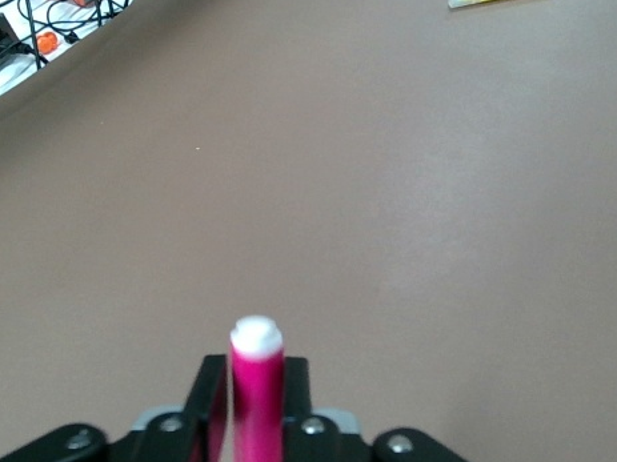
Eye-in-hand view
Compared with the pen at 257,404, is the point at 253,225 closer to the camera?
nope
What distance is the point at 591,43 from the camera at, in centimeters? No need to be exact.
52 cm
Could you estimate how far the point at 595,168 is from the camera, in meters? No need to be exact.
0.43 m
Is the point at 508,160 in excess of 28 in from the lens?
nope
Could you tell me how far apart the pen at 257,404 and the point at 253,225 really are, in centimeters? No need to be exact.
29 cm
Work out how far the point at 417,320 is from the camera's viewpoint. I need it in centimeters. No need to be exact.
37 cm
